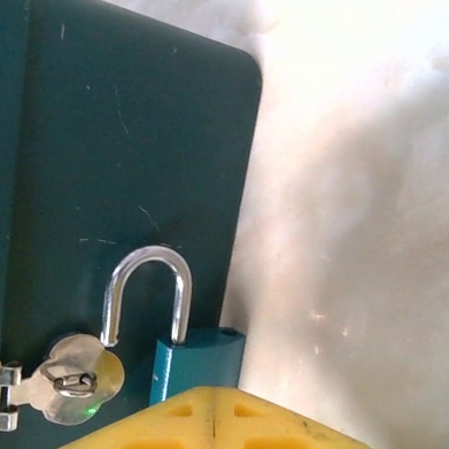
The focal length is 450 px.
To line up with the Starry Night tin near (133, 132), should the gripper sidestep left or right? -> left
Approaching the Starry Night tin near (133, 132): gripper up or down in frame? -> up
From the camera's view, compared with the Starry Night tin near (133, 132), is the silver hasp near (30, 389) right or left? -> left
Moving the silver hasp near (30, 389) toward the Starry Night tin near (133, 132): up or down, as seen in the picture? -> up
